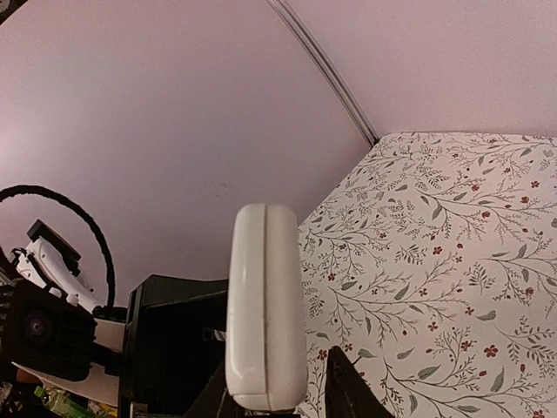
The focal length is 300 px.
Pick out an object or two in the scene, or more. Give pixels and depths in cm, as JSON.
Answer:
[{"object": "remote", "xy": [265, 296], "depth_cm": 6.2}]

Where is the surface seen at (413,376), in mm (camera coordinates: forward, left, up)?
(309, -170, -215)

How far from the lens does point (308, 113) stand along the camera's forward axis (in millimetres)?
807

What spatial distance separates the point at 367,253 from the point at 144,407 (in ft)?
1.569

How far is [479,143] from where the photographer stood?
0.534 m

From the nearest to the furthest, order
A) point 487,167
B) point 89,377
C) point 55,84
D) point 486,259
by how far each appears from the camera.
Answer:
point 89,377 < point 486,259 < point 487,167 < point 55,84

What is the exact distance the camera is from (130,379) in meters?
0.124

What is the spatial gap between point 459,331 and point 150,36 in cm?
84.1

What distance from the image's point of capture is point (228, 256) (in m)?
0.766

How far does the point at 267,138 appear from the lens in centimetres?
76.7

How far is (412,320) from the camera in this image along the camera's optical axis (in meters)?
0.374

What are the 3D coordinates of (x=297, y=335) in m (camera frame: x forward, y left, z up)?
(0.057, -0.004, -0.026)

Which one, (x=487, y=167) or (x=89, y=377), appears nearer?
(x=89, y=377)

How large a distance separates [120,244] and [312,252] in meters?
0.459

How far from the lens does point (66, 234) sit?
0.586 m

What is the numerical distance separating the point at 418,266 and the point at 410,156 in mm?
337

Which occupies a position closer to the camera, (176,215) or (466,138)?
(466,138)

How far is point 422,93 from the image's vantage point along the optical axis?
62.2 centimetres
